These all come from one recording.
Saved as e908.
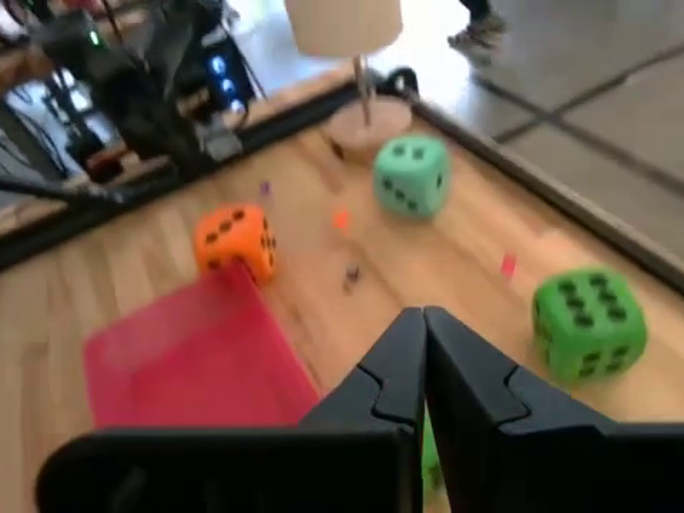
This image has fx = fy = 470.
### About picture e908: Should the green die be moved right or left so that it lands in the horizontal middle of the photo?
left

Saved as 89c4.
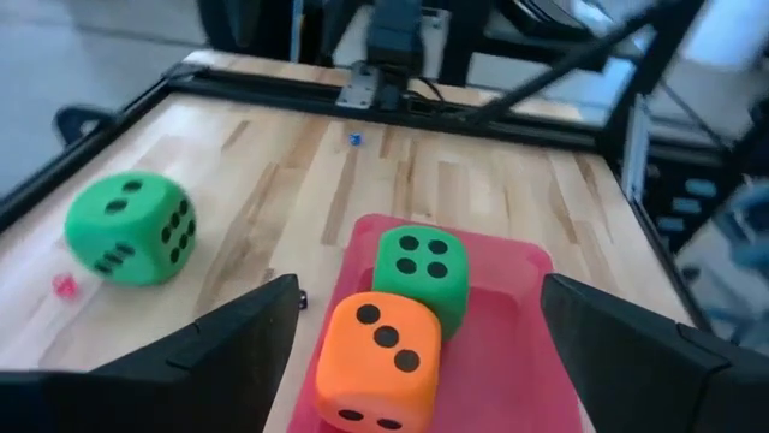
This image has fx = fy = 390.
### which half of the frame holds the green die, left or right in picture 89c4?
left

